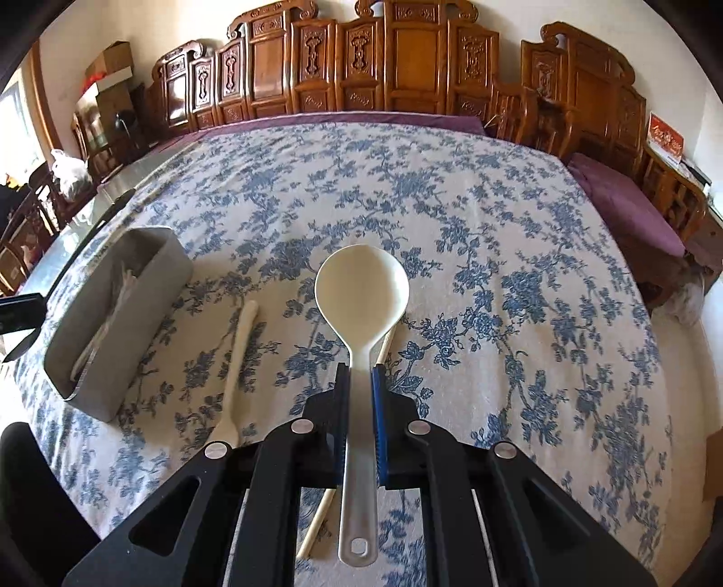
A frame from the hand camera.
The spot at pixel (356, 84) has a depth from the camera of 95 centimetres.
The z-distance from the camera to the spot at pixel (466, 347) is 20 centimetres.
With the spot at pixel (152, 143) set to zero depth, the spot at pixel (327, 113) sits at -24 centimetres.
